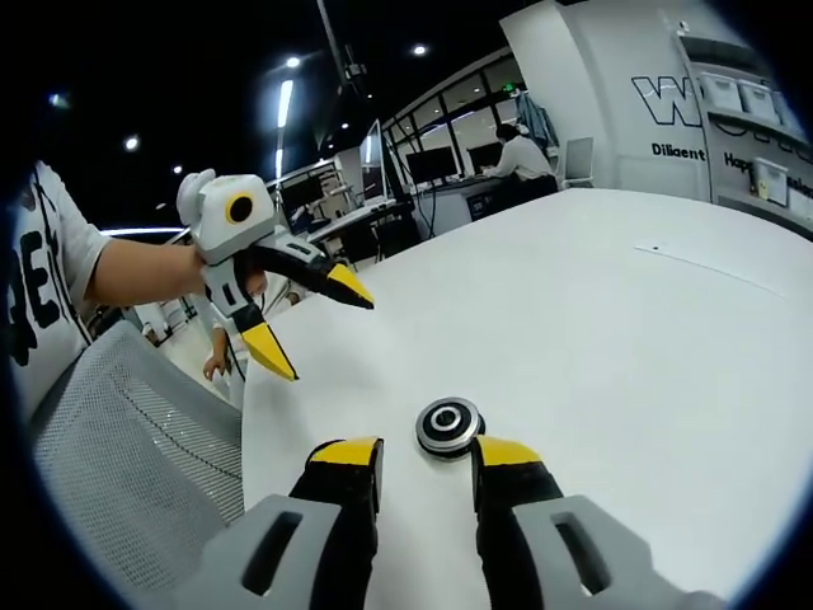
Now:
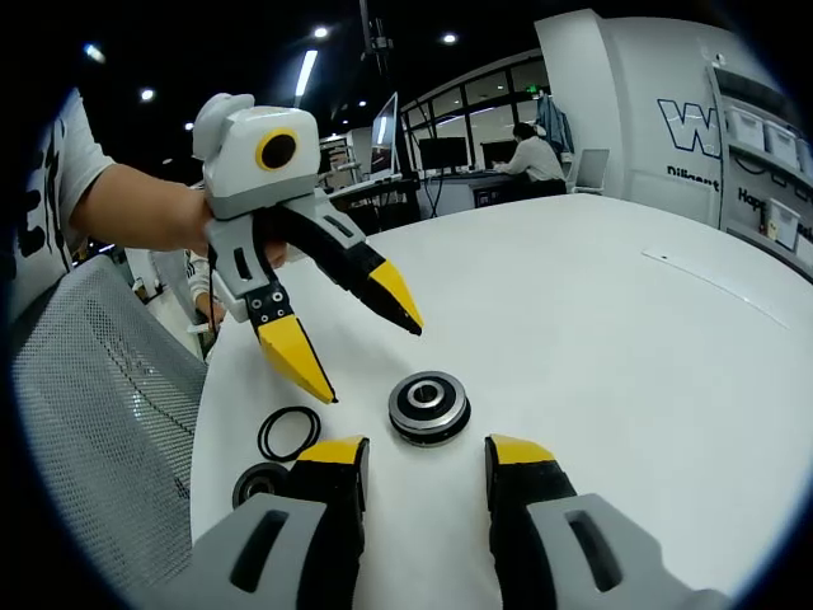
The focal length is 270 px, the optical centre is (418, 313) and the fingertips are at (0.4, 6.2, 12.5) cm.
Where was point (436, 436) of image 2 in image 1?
[456, 453]
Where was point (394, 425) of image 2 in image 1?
[422, 446]
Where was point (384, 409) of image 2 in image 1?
[413, 433]
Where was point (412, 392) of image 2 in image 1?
[434, 417]
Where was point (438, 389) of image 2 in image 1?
[456, 413]
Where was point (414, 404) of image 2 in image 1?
[437, 428]
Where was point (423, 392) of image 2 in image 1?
[444, 416]
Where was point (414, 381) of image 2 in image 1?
[436, 408]
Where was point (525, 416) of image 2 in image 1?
[530, 425]
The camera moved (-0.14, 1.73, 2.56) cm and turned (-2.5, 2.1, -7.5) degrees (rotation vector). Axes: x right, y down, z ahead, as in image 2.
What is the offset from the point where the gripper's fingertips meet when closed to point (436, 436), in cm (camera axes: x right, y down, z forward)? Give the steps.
Same point in image 1: (456, 453)
Lens distortion: small
Corrected for the turn = (456, 453) rotated by (2.5, -2.1, 7.5) degrees = (428, 441)
Parallax in x = 428 − 436 = -8 px, too small to triangulate
Depth by eye ≈ 12.5 cm
Right of the camera ≈ 0.9 cm
Down from the camera ≈ 6.2 cm
Offset = (right, down, depth) − fingertips = (0.9, 6.2, 12.5) − (0.4, 6.2, 12.5) = (0.5, 0.0, 0.0) cm
Is that point where the fingertips would close? yes
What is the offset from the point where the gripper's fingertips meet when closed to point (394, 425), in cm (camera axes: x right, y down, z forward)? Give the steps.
Same point in image 1: (422, 446)
Lens distortion: small
Corrected for the turn = (422, 446) rotated by (2.5, -2.1, 7.5) degrees = (396, 431)
Parallax in y = 431 − 425 = 6 px, too small to triangulate
Depth by eye ≈ 13.2 cm
Right of the camera ≈ -1.3 cm
Down from the camera ≈ 5.8 cm
Offset = (right, down, depth) − fingertips = (-1.3, 5.8, 13.2) − (0.4, 6.2, 12.5) = (-1.7, -0.4, 0.7) cm
Is that point where the fingertips would close? maybe
